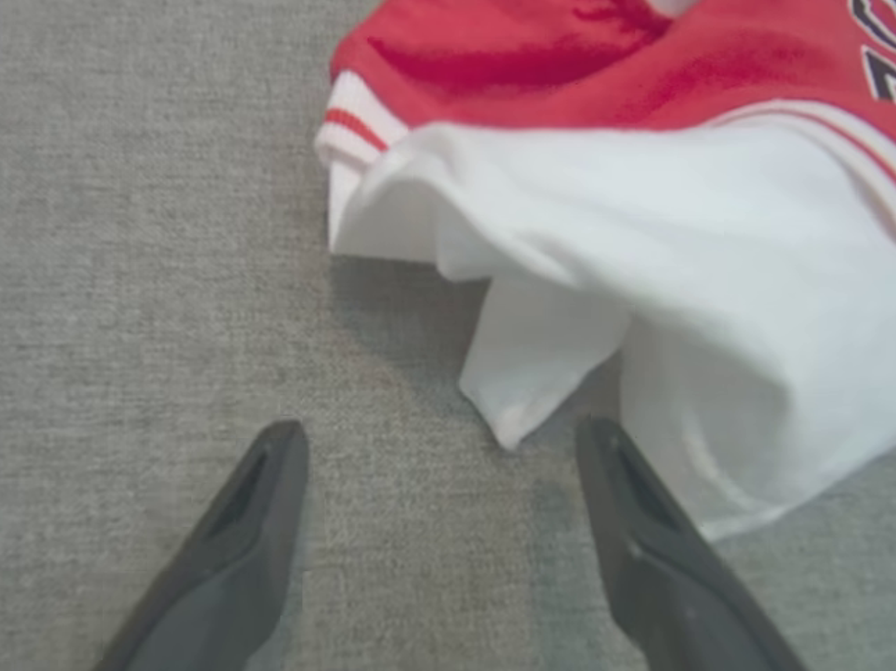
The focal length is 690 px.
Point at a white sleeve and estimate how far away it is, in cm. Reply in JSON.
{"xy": [695, 247], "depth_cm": 8.7}
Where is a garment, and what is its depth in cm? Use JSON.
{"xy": [830, 122], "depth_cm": 11.0}
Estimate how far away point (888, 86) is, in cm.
16.5
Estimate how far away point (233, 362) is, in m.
0.12
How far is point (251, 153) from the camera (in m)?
0.13
